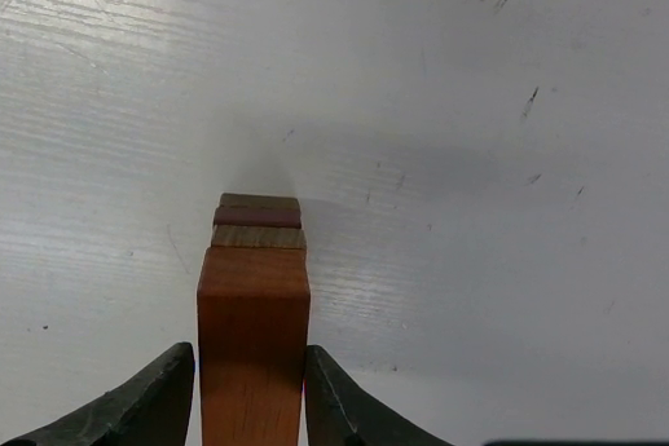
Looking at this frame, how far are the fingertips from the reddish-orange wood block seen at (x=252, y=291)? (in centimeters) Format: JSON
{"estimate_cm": 2.6}
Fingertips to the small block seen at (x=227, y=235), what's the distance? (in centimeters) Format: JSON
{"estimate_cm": 3.9}
